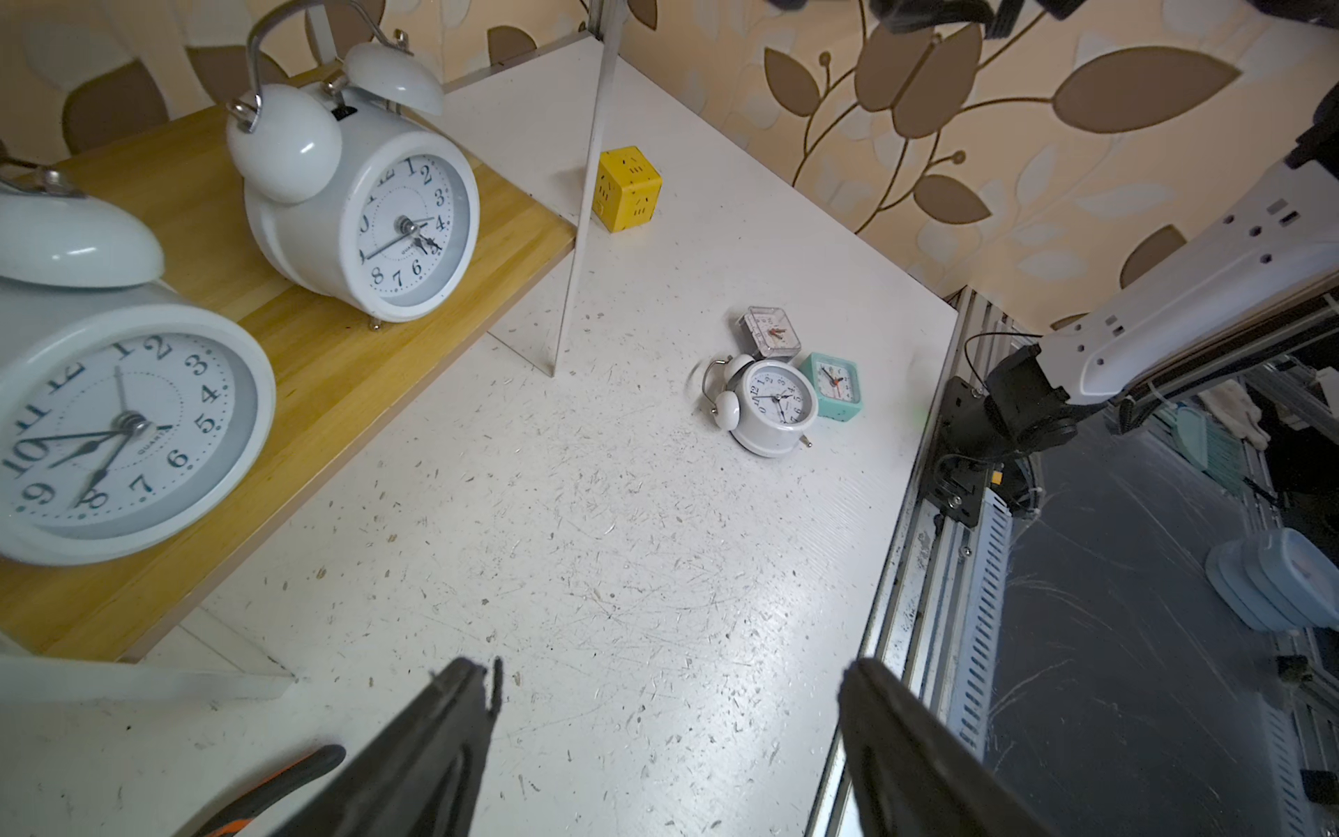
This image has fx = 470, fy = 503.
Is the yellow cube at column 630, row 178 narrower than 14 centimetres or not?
yep
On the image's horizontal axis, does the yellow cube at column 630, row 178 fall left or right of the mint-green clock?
left
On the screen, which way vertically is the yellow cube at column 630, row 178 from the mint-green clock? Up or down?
up
